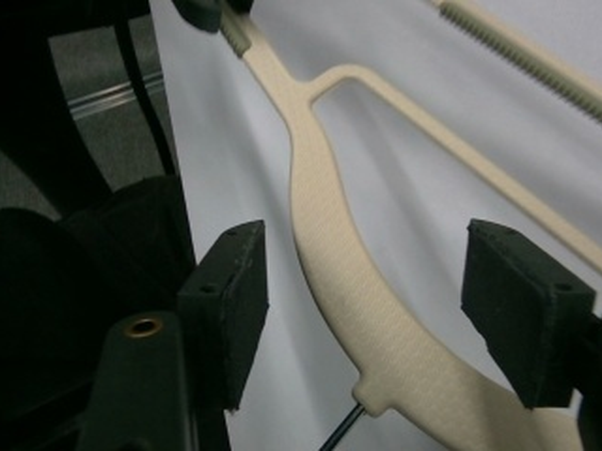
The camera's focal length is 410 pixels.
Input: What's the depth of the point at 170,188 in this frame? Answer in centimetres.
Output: About 34.6 centimetres
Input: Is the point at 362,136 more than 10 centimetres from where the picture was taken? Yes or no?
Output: Yes
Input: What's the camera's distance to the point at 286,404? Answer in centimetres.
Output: About 13.8 centimetres
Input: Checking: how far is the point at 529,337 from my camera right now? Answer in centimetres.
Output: About 7.1 centimetres
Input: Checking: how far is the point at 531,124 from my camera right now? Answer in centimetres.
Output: About 18.1 centimetres
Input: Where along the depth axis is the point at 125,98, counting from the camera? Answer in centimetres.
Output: About 126.4 centimetres
